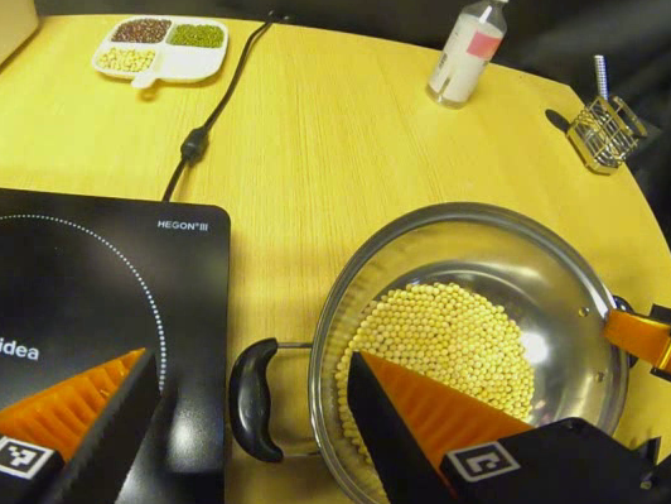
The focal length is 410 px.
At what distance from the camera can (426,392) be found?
135mm

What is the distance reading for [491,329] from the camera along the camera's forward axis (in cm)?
32.1

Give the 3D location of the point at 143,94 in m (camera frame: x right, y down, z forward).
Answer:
(-0.207, -0.194, 0.372)

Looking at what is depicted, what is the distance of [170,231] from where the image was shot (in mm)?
251

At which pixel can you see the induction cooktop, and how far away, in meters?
(28, 325), 0.188 meters

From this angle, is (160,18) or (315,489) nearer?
(315,489)

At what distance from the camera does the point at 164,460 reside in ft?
0.592

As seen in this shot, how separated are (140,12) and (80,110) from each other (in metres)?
0.249

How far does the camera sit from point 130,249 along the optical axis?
0.234 meters

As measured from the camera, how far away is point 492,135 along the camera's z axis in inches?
20.09

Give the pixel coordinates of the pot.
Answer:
(464, 339)

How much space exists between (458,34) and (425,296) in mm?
372

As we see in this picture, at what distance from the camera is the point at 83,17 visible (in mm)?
415

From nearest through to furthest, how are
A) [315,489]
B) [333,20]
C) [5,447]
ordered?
[5,447] < [315,489] < [333,20]

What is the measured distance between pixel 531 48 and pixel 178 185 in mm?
643

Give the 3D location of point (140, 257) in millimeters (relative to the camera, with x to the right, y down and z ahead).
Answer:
(-122, 7, 234)

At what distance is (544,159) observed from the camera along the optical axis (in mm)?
522

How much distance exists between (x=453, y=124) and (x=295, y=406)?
1.404 feet

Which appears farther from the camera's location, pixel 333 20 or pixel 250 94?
pixel 333 20
